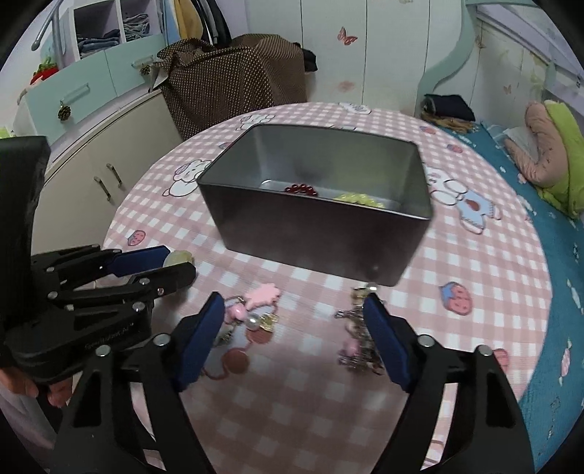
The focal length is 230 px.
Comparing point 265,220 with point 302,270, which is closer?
point 265,220

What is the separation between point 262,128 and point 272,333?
0.168 metres

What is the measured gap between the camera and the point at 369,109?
37.8 centimetres

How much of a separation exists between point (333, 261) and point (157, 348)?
4.52 inches

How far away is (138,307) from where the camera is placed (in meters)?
0.086

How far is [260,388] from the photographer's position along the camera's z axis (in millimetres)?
111

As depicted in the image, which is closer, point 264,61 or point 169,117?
point 264,61

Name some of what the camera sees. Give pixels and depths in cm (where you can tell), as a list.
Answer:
- brown dotted bag (233,84): 67.0 cm
- beige cabinet (91,175)
- blue bed (550,234)
- silver charm bracelet (360,328)
- pink charm hair tie (252,313)

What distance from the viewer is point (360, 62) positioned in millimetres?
1045

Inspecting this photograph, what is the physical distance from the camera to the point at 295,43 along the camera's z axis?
843 mm

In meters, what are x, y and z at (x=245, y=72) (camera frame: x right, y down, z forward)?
(-0.160, -0.569, 0.614)

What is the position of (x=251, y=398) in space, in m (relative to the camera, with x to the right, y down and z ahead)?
(-0.024, 0.096, 0.107)

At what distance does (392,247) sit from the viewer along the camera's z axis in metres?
0.118

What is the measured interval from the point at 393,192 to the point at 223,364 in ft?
0.649

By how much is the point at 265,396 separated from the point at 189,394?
50 millimetres

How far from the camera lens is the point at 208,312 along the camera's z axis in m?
0.091

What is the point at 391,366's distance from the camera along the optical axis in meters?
0.070

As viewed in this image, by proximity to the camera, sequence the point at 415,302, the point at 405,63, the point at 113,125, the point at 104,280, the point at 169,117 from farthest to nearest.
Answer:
the point at 405,63 → the point at 169,117 → the point at 113,125 → the point at 104,280 → the point at 415,302
